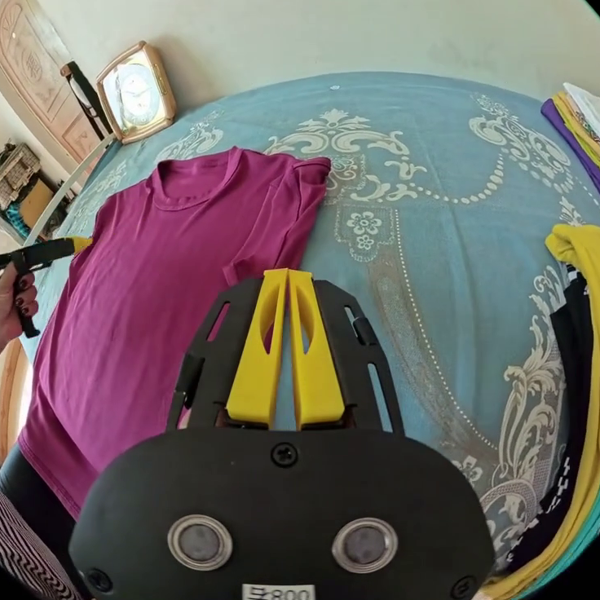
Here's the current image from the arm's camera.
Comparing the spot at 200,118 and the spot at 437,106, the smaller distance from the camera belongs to the spot at 437,106.
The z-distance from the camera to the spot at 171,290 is 28.6 centimetres.
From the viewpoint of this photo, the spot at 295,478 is 4.3 centimetres away.
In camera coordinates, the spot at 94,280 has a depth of 35.2 centimetres.
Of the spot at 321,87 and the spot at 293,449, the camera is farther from the spot at 321,87.
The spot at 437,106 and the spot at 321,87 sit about 31.0 centimetres from each other.
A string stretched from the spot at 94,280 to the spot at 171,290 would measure 25.2 centimetres.
